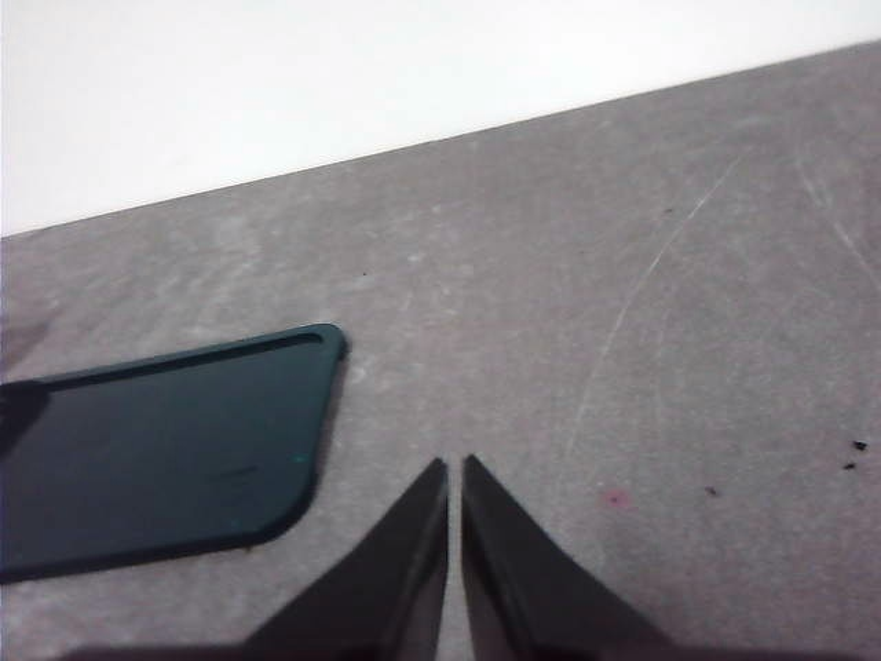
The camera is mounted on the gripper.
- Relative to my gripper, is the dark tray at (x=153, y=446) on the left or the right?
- Left, judging by the image.
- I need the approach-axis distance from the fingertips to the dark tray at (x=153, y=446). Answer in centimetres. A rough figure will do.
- Estimated 19 centimetres.
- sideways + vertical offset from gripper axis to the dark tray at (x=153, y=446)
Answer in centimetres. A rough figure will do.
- The gripper should go 16 centimetres to the left and 11 centimetres down.
